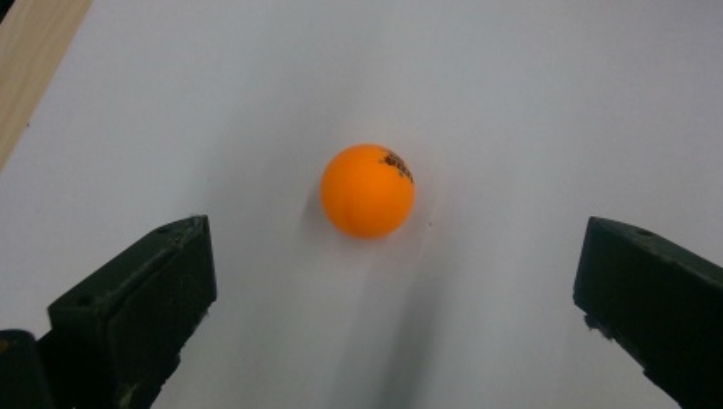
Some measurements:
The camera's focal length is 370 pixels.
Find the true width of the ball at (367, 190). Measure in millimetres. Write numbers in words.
thirty-eight millimetres
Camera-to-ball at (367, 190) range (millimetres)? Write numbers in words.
one hundred forty-seven millimetres
